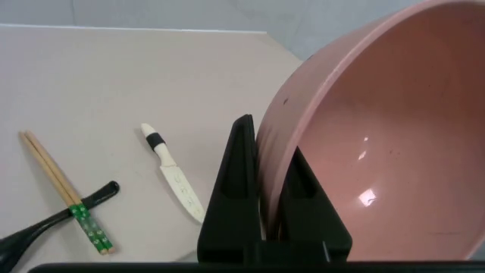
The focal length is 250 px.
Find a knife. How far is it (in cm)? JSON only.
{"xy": [173, 176], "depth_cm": 37.6}
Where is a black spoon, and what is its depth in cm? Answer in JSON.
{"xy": [45, 223], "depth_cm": 26.9}
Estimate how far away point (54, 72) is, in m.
0.483
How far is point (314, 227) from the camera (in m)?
0.068
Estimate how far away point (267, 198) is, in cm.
7.8
